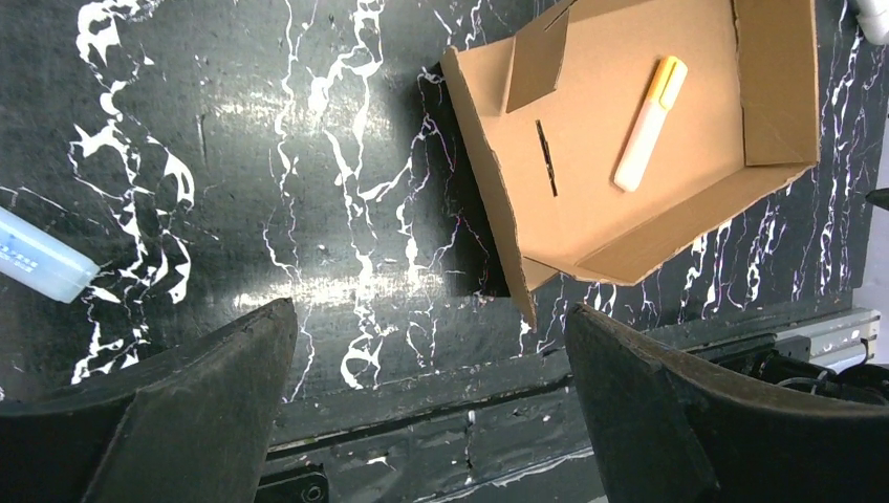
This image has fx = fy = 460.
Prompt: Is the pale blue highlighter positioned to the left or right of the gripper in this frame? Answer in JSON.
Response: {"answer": "left"}

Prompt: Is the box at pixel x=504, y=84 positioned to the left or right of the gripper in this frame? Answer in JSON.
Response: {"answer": "right"}

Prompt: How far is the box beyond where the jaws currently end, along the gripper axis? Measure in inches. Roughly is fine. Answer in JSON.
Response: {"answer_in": 8}

